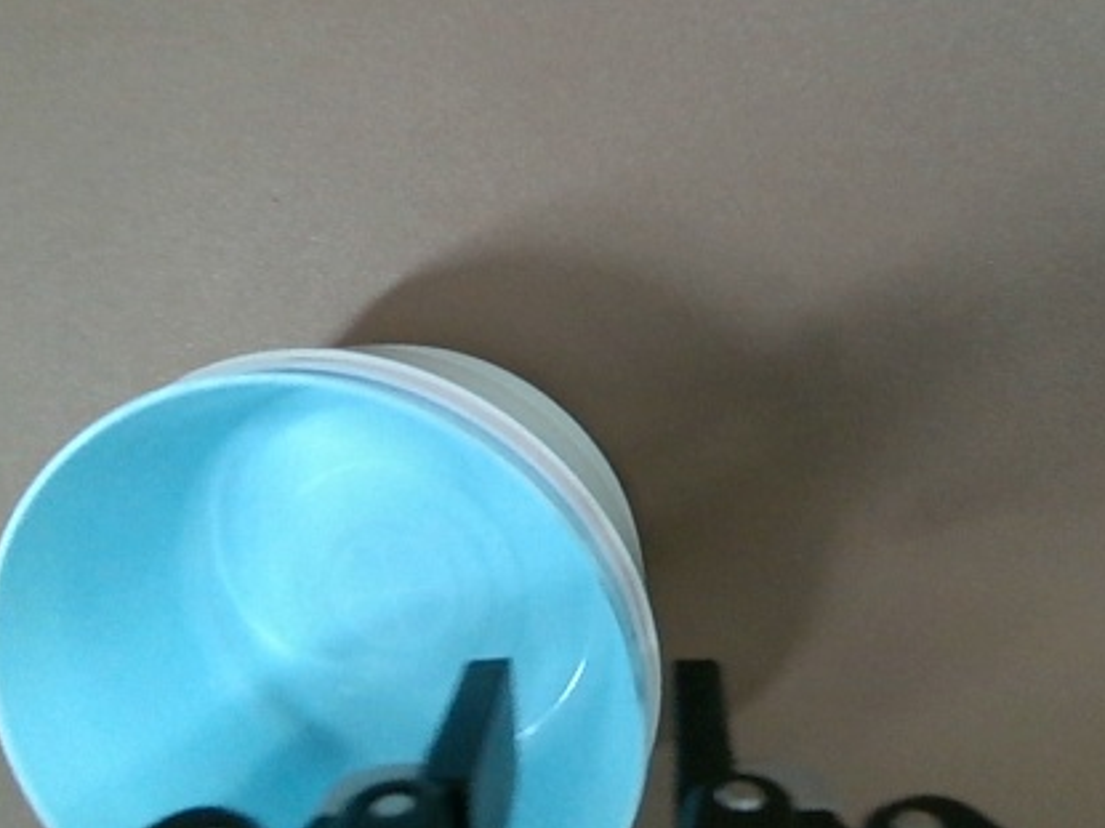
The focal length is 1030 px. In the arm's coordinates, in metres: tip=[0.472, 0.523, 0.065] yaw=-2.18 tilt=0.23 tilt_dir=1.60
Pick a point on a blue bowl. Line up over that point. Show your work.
Blue bowl: at (310, 634)
Where the gripper would land: (648, 575)
Offset right in the picture ≈ -0.067 m
Offset up in the picture ≈ -0.012 m
Picture right, in the arm's axes = (cos(yaw), sin(yaw)) = (cos(-2.18), sin(-2.18)) = (-0.572, -0.820)
Picture up, in the arm's axes = (-sin(yaw), cos(yaw)) = (0.820, -0.572)
Move = offset right × picture right + offset up × picture up = -0.067 × (-0.572, -0.820) + (-0.012) × (0.820, -0.572) = (0.028, 0.062) m
Goal = tip + move = (0.472, 0.523) + (0.028, 0.062) = (0.500, 0.585) m
Length of the move = √(0.028² + 0.062²) = 0.068 m
Lined up already (within 0.02 m)? 0.068 ≥ 0.02, so no
